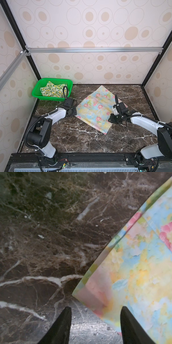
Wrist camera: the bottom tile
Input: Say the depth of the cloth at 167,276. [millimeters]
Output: 127 millimetres
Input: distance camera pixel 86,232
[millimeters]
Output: 130 millimetres
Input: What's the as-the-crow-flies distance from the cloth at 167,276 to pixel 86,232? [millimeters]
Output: 130 millimetres
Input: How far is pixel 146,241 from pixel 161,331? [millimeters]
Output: 120 millimetres
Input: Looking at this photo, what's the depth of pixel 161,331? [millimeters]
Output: 124 millimetres
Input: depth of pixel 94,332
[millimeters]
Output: 130 millimetres
